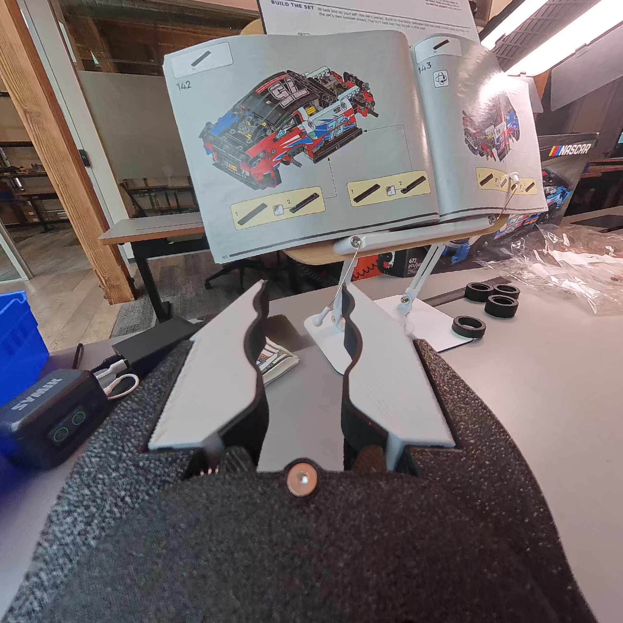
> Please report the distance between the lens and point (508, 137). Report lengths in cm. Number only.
35.8
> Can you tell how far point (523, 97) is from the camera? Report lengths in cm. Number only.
38.3
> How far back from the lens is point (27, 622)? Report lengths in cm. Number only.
3.9
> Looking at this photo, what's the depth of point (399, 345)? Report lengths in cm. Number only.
9.2
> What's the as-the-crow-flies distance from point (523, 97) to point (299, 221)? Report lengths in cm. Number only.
41.7
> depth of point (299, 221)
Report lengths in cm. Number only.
25.0
